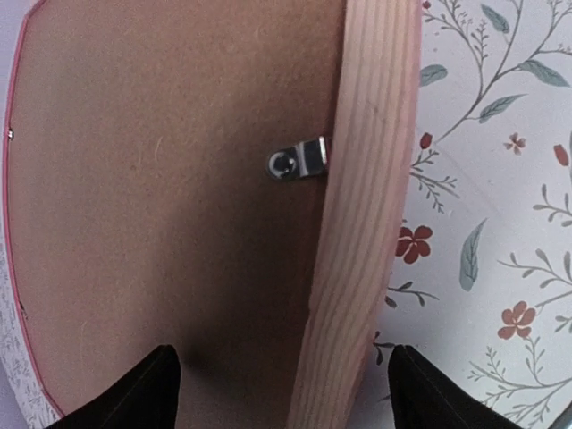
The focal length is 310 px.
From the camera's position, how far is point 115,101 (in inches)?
5.48

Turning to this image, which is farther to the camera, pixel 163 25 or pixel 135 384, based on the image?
pixel 163 25

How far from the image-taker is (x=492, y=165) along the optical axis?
0.115 m

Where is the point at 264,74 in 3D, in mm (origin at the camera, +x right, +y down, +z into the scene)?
(-8, -53, 112)

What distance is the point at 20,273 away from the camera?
20.3cm

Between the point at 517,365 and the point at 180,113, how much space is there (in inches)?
7.54

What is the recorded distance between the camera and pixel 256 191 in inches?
4.53

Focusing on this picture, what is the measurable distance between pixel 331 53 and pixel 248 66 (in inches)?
1.34

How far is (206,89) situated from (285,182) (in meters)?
0.054

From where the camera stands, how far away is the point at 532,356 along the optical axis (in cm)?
9.5

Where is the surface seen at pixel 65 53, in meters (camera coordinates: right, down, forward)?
(-0.155, -0.112, 0.158)

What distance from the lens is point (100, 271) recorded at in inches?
5.89

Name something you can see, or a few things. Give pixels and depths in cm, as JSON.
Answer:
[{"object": "turn clip", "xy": [299, 161], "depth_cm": 10.8}]

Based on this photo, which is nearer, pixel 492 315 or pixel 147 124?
pixel 492 315

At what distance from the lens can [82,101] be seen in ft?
0.493

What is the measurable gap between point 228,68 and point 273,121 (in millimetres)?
33

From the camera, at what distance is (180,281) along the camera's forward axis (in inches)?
5.06

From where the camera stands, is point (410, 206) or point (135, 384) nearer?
point (135, 384)
